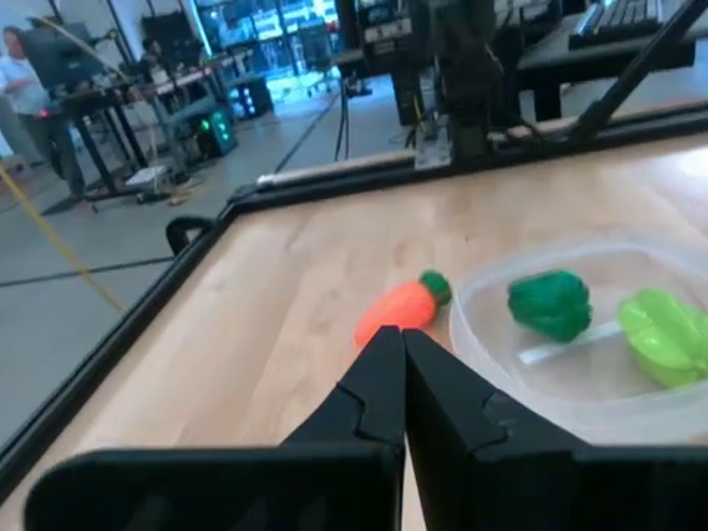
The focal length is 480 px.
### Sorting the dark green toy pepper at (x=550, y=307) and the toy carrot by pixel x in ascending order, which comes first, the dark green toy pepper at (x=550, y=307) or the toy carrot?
The toy carrot

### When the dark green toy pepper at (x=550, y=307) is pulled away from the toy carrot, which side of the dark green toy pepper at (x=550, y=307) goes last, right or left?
Left

